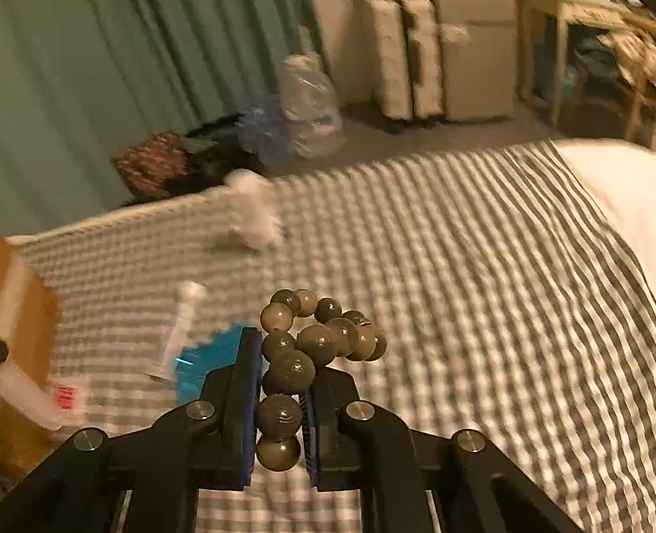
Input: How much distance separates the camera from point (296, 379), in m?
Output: roughly 0.10 m
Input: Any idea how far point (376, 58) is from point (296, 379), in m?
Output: roughly 1.69 m
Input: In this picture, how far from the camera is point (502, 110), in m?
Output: roughly 1.56 m
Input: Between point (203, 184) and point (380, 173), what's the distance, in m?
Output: roughly 1.22 m
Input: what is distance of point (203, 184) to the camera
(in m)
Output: roughly 1.49 m
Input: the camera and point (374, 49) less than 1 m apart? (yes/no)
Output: no
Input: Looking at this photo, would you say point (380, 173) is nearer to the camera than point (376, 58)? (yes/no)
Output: yes
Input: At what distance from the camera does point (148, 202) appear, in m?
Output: roughly 1.48 m
